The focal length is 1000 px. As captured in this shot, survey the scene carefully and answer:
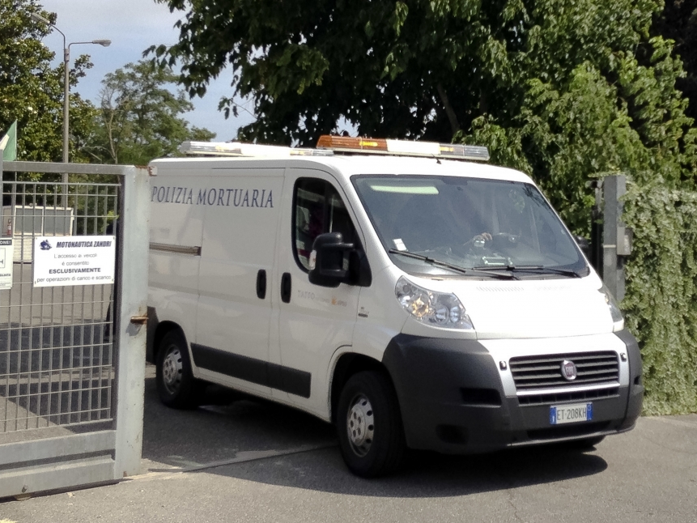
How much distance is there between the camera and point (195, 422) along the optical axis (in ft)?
28.2

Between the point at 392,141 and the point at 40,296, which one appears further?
the point at 392,141

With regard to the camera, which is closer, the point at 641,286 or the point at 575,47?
the point at 641,286

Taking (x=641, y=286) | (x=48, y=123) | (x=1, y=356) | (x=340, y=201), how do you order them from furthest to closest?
(x=48, y=123)
(x=641, y=286)
(x=340, y=201)
(x=1, y=356)

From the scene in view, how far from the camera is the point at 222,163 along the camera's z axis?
28.0 ft

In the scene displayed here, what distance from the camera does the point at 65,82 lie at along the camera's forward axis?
33.0 metres

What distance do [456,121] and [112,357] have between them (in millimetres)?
8974

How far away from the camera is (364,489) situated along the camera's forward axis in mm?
6465

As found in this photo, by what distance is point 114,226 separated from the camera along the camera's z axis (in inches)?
248

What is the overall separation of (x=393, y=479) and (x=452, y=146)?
3.16m

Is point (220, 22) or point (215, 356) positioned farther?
point (220, 22)

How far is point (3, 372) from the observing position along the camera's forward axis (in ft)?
19.3

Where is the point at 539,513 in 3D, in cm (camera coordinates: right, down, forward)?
(114, 150, 599)

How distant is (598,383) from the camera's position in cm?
655

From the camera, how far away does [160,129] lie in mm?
55267

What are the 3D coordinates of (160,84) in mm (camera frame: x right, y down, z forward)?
(-10405, -9799, 55548)

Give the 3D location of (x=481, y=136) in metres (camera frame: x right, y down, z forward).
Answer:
(1.64, -1.54, 12.40)

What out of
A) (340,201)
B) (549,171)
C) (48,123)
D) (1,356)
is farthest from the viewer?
(48,123)

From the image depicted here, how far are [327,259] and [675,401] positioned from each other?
438 centimetres

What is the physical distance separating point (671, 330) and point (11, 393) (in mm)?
6007

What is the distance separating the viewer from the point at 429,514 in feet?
19.5

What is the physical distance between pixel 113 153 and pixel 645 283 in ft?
152

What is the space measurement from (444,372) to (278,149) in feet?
11.3
